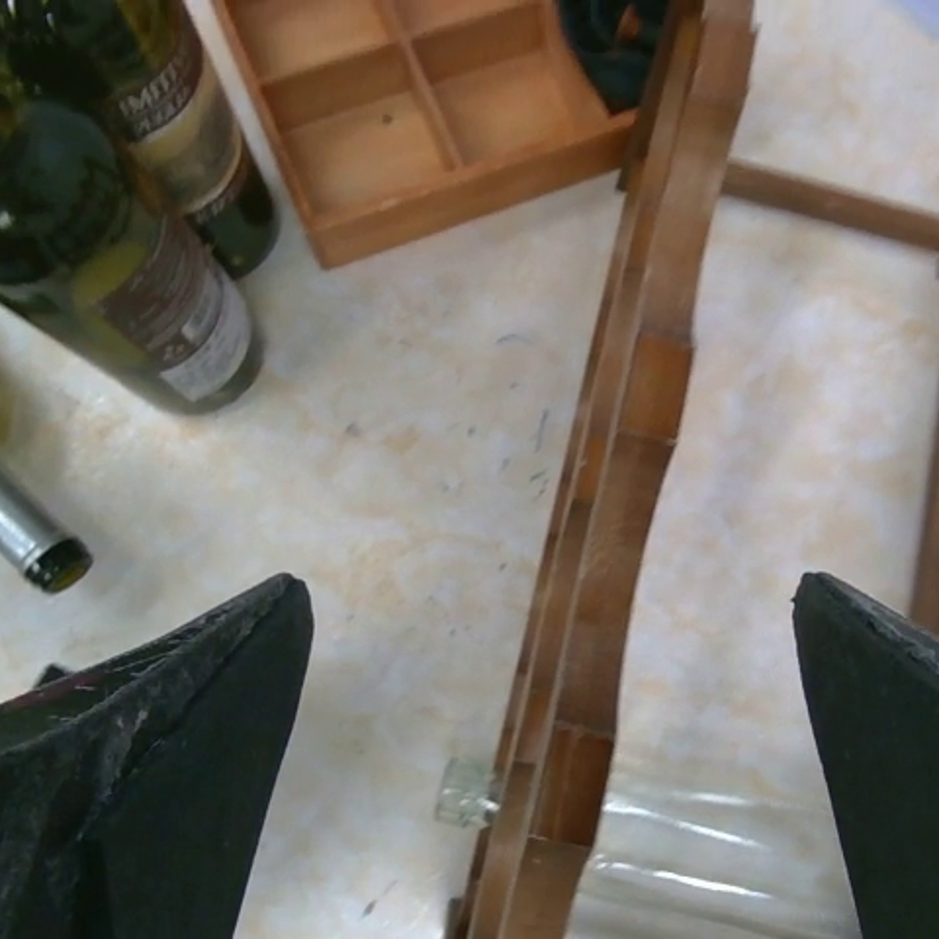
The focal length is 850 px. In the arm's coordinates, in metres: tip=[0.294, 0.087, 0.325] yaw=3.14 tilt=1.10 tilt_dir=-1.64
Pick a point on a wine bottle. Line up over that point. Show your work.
Wine bottle: at (106, 53)
Spot straight below the gripper: (489, 643)
Gap right in the picture ~ -0.146 m
Gap up in the picture ~ 0.197 m
Picture right, in the arm's axes = (cos(yaw), sin(yaw)) = (cos(3.14), sin(3.14)) = (-1.000, 0.002)
Picture up, in the arm's axes = (-sin(yaw), cos(yaw)) = (-0.002, -1.000)
Move = gap right * picture right + gap up * picture up = -0.146 * (-1.000, 0.002) + 0.197 * (-0.002, -1.000) = (0.146, -0.197) m
Goal = tip + move = (0.294, 0.087) + (0.146, -0.197) = (0.440, -0.110) m
Length of the move = sqrt(0.146**2 + (-0.197)**2) = 0.245 m
Lined up before the move (within 0.02 m)? 0.245 >= 0.02, so no
